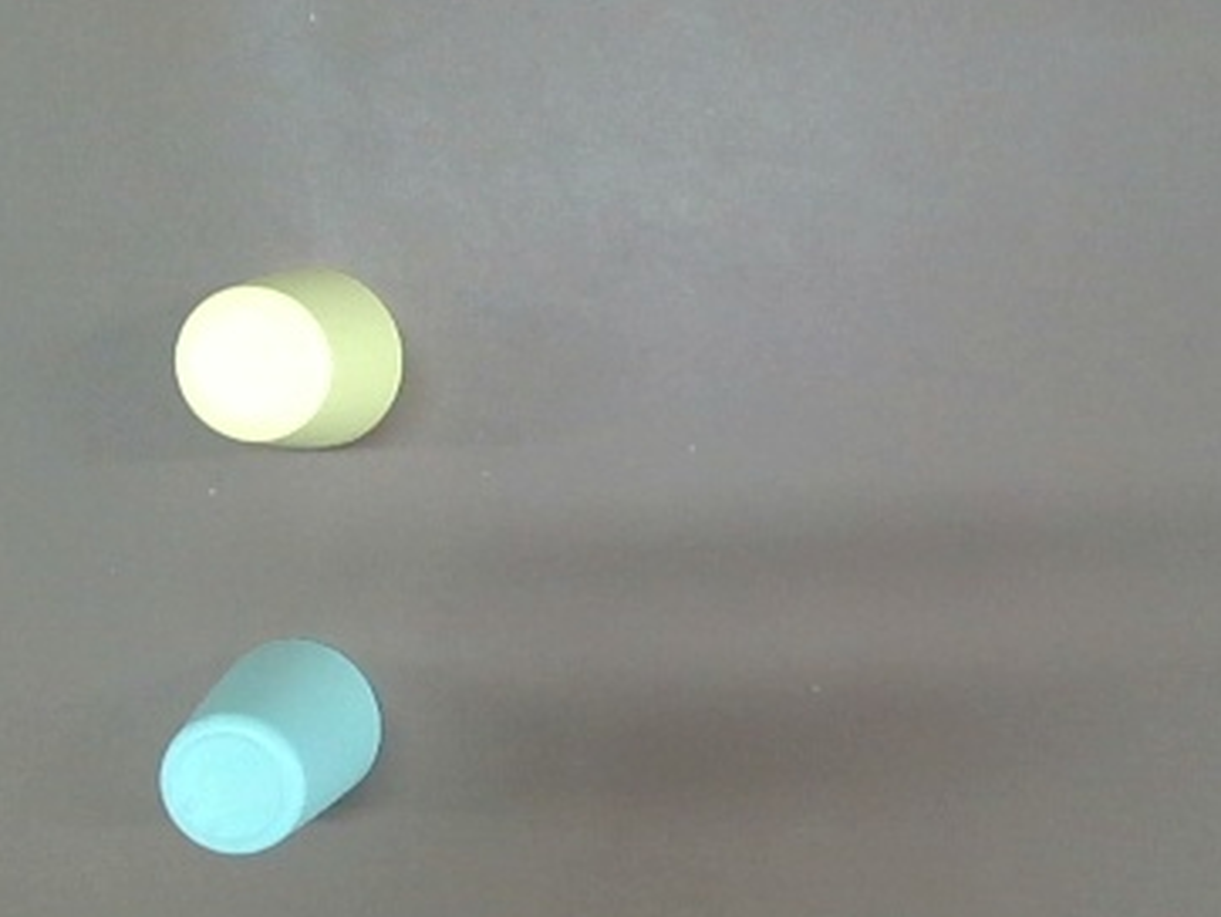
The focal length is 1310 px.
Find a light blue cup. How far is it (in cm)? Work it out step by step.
Location: (285, 733)
Opposite edges: (186, 833), (355, 664)
Size in the image = √((355 − 186)² + (833 − 664)²) = 239 px
Physical size ≈ 10.0 cm
Distance = focal length × physical size / size in the image = 1310 × 10.0 / 239 = 54.8 cm
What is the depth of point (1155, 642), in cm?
57.2
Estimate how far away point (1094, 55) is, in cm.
53.3
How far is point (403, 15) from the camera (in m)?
0.53
